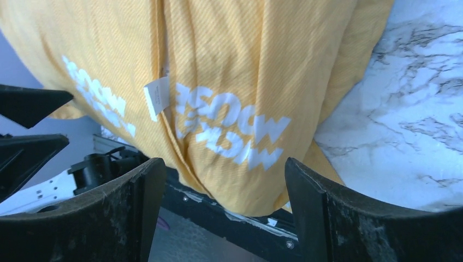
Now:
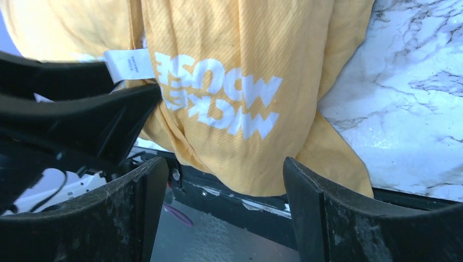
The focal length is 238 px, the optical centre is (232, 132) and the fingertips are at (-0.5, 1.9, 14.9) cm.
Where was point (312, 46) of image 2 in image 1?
[318, 87]
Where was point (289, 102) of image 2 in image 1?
[293, 139]
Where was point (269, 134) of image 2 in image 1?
[271, 167]
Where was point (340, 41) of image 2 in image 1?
[341, 78]
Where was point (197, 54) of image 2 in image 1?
[216, 87]
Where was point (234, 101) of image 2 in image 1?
[245, 135]
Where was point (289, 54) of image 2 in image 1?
[300, 98]
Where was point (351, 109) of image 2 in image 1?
[343, 138]
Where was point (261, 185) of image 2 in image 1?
[254, 208]
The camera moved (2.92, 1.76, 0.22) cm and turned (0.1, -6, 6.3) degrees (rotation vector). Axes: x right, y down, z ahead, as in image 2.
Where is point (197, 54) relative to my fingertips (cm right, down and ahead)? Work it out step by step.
Match in image 1: (216, 87)
Lens distortion: small
With the camera's turn undone = (216, 87) rotated by (-0.1, 6, -6.3) degrees = (236, 88)
Disparity in x = 236 - 197 = 39 px
Pixels from centre = 236 - 232 = 4 px
Depth = (focal length × move right - pixels from centre × move ahead) / disparity = (238 × 2.92 - 4 × 0.22) / 39 = (694.96 - 0.88) / 39 = 694.08 / 39 = 17.8 cm
Right of the camera = (x - centre x) × depth / focal length = (197 - 232) × 17.8 / 238 = -2.6 cm
Down from the camera = (y - centre y) × depth / focal length = (54 - 132) × 17.8 / 238 = -5.8 cm
Offset = (right, down, depth) - fingertips = (-2.6, -5.8, 17.8) - (-0.5, 1.9, 14.9) = (-2.1, -7.7, 2.9) cm
If I closed now, would that point be between the fingertips? no
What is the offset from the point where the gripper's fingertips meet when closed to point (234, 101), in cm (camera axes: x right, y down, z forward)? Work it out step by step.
Match in image 1: (245, 135)
Lens distortion: small
With the camera's turn undone = (245, 135) rotated by (-0.1, 6, -6.3) degrees = (270, 133)
Disparity in x = 270 - 234 = 36 px
Pixels from centre = 270 - 232 = 38 px
Depth = (focal length × move right - pixels from centre × move ahead) / disparity = (238 × 2.92 - 38 × 0.22) / 36 = (694.96 - 8.36) / 36 = 686.6 / 36 = 19.1 cm
Right of the camera = (x - centre x) × depth / focal length = (234 - 232) × 19.1 / 238 = 0.2 cm
Down from the camera = (y - centre y) × depth / focal length = (101 - 132) × 19.1 / 238 = -2.5 cm
Offset = (right, down, depth) - fingertips = (0.2, -2.5, 19.1) - (-0.5, 1.9, 14.9) = (0.7, -4.4, 4.2) cm
If I closed now, would that point be between the fingertips? no
